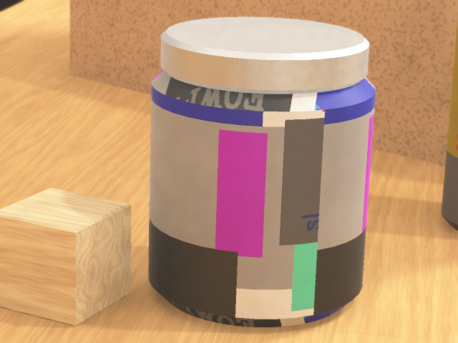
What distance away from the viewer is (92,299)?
1.597 feet

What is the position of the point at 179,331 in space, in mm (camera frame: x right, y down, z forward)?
(-18, 60, 480)

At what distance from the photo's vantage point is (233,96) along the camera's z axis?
45.9 centimetres

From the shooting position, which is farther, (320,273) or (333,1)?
(333,1)

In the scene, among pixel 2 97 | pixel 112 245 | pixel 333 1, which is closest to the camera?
pixel 112 245

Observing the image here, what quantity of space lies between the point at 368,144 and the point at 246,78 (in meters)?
0.061

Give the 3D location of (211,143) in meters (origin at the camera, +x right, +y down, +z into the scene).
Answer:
(-0.006, -0.010, 0.463)

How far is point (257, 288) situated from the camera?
0.474m

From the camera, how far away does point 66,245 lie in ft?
1.548

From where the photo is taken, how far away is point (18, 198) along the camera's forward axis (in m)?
0.627

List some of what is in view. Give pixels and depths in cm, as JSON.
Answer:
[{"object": "jar", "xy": [260, 169], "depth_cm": 46.1}]

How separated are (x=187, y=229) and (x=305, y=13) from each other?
0.301 metres

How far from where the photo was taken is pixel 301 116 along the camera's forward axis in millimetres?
458

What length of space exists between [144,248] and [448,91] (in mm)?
219

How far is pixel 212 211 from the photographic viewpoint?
47.0 cm

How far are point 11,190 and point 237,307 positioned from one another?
0.201 meters

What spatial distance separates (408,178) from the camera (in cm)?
68.2

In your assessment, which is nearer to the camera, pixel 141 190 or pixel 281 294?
pixel 281 294
